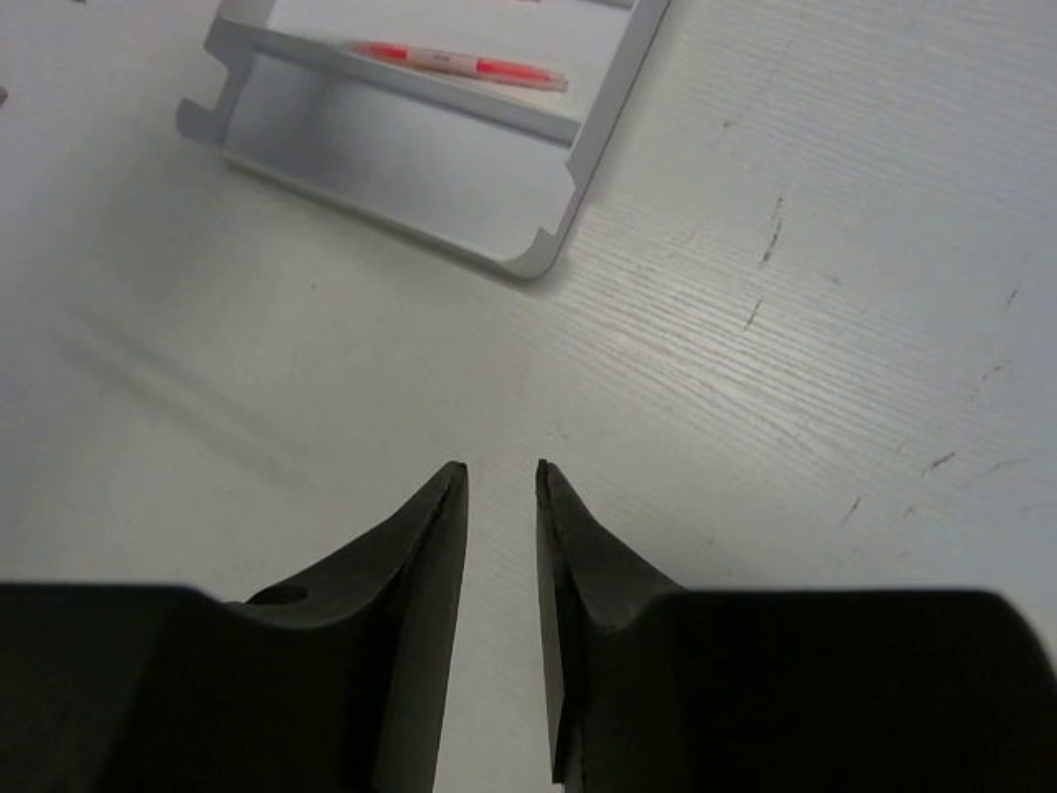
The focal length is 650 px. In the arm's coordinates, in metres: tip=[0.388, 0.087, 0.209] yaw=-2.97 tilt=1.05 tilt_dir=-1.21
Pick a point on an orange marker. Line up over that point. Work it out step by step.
Orange marker: at (507, 73)
Where the gripper would land: (636, 486)
Gap right in the picture: about -0.065 m
Gap up in the picture: about 0.232 m
Picture right, in the arm's axes = (cos(yaw), sin(yaw)) = (cos(-2.97), sin(-2.97)) = (-0.985, -0.171)
Picture up, in the arm's axes = (-sin(yaw), cos(yaw)) = (0.171, -0.985)
Move = gap right * picture right + gap up * picture up = -0.065 * (-0.985, -0.171) + 0.232 * (0.171, -0.985) = (0.104, -0.217) m
Target = tip + move = (0.388, 0.087) + (0.104, -0.217) = (0.492, -0.130) m
Length of the move = sqrt(0.104^2 + (-0.217)^2) = 0.241 m
Lined up before the move (within 0.02 m)? 0.241 >= 0.02, so no
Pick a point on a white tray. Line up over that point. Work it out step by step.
White tray: at (471, 166)
Where the gripper would land: (636, 486)
Gap right in the picture: about -0.091 m
Gap up in the picture: about 0.183 m
Picture right, in the arm's axes = (cos(yaw), sin(yaw)) = (cos(-2.97), sin(-2.97)) = (-0.985, -0.171)
Picture up, in the arm's axes = (-sin(yaw), cos(yaw)) = (0.171, -0.985)
Move = gap right * picture right + gap up * picture up = -0.091 * (-0.985, -0.171) + 0.183 * (0.171, -0.985) = (0.121, -0.165) m
Target = tip + move = (0.388, 0.087) + (0.121, -0.165) = (0.509, -0.078) m
Length of the move = sqrt(0.121^2 + (-0.165)^2) = 0.205 m
Lined up before the move (within 0.02 m)? 0.205 >= 0.02, so no
